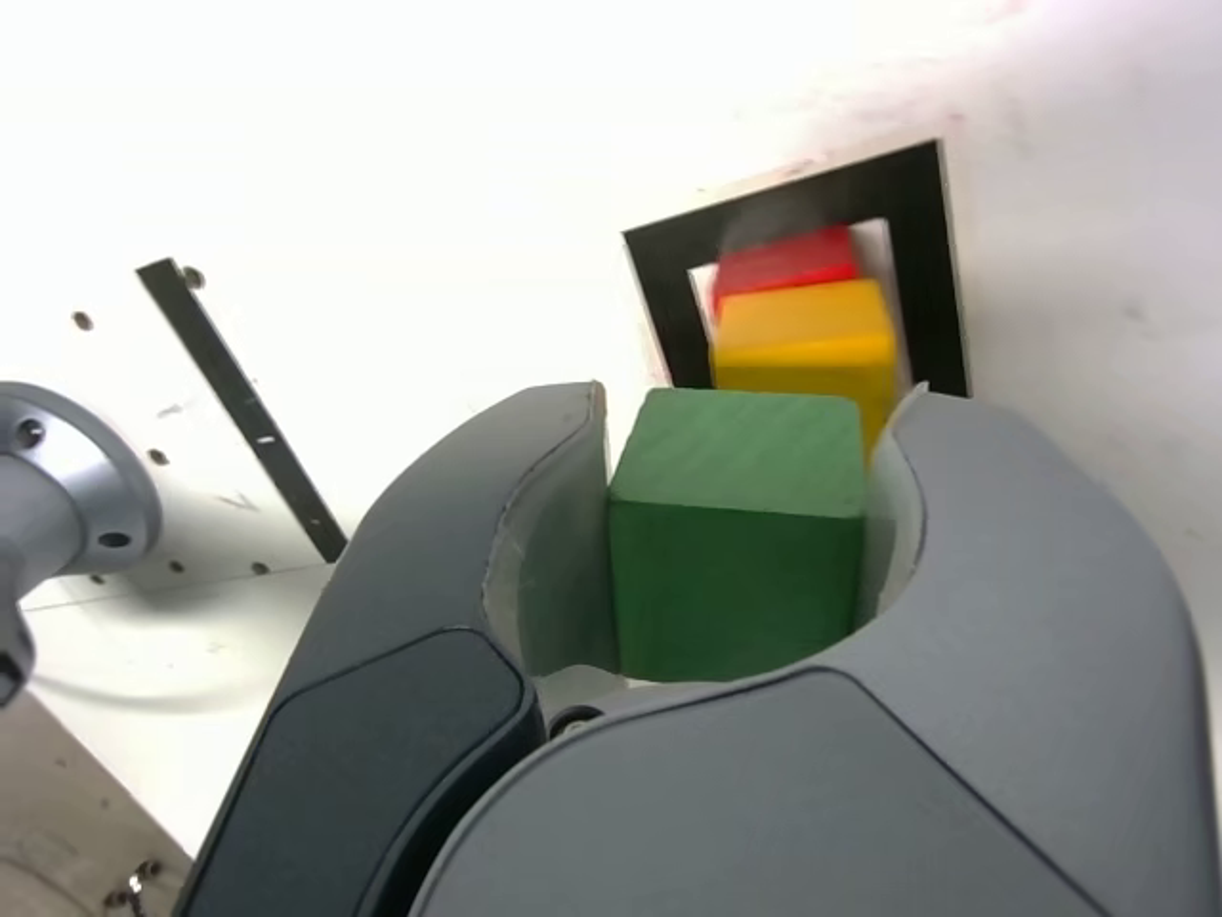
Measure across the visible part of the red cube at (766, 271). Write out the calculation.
Physical size ≈ 4.1 cm
Endpoints: (712, 285), (854, 249)
Apparent size = √((854 − 712)² + (285 − 249)²) = 146 px
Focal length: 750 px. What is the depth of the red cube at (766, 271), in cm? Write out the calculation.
Distance from the camera = focal length × physical size ÷ apparent size = 750 × 4.1 ÷ 146 = 21.1 cm
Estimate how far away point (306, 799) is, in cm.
6.2
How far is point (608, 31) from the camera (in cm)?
21.3
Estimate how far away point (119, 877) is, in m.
2.170
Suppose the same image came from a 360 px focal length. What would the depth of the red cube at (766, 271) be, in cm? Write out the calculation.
Distance from the camera = focal length × physical size ÷ apparent size = 360 × 4.1 ÷ 146 = 10.1 cm
